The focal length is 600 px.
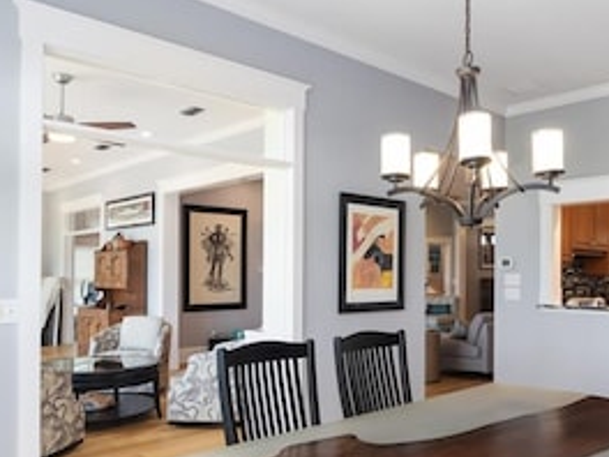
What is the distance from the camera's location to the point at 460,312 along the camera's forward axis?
957 cm

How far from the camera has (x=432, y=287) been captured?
31.5ft

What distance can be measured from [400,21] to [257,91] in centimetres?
101

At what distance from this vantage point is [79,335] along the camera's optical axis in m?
9.01

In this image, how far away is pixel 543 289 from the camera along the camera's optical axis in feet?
16.8

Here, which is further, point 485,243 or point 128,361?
point 485,243

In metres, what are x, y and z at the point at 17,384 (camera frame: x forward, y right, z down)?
(2.83, -1.29, 0.72)

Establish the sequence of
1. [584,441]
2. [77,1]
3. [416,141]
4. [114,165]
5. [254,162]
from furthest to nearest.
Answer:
[114,165]
[416,141]
[254,162]
[77,1]
[584,441]

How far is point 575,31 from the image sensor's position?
12.5 feet

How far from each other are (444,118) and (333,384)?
7.90 feet

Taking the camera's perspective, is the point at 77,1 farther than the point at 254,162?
No

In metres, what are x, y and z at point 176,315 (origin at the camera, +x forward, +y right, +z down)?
(7.98, -1.63, 1.16)

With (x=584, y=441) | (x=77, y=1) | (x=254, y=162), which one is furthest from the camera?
(x=254, y=162)

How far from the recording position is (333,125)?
13.7 ft

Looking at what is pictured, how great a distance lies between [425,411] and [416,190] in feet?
2.93

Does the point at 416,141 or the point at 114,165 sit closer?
the point at 416,141

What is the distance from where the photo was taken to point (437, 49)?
4.23m

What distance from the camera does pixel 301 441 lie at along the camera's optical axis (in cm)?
195

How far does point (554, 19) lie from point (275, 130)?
1889 millimetres

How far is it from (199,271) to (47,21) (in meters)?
5.62

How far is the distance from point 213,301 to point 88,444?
400 centimetres

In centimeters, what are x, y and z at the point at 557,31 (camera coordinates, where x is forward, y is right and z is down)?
(381, 165, -127)

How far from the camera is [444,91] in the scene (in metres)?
4.94
